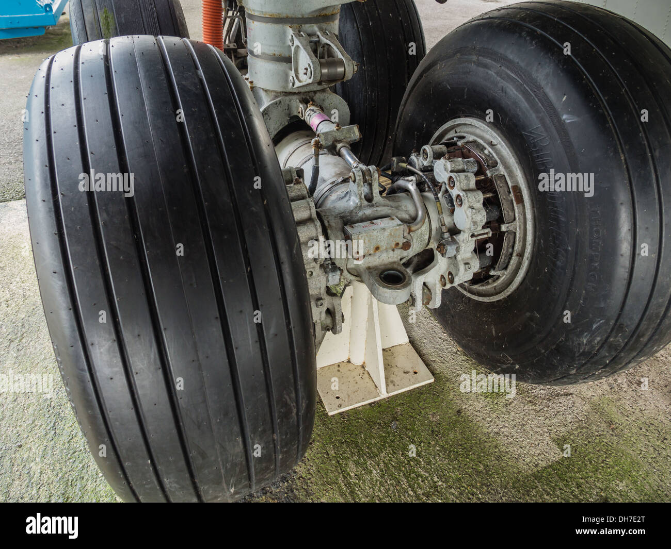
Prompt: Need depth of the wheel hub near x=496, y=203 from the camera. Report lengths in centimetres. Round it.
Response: 162 cm

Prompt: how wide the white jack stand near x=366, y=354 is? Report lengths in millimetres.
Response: 354 mm

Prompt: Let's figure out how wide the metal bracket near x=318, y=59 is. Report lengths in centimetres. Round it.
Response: 20 cm

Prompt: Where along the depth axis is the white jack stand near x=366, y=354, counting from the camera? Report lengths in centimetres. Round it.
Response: 194 cm

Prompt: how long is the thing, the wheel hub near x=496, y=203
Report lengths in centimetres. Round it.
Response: 46 cm

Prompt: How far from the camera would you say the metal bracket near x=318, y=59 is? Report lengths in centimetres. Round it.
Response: 180 cm

